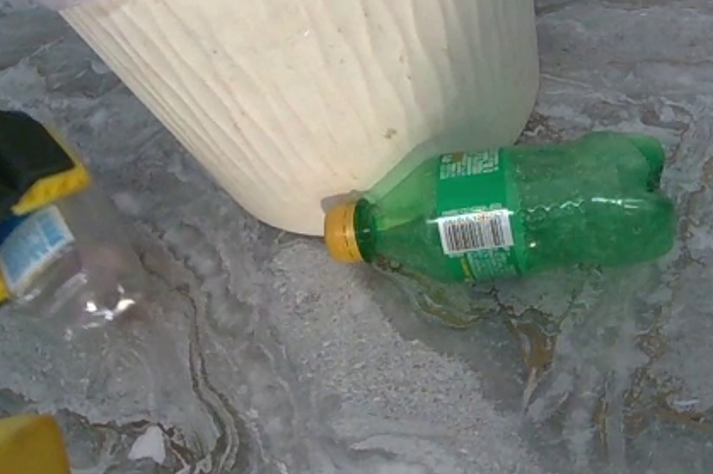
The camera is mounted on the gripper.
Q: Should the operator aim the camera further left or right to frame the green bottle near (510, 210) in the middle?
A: right
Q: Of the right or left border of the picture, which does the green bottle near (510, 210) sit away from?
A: left
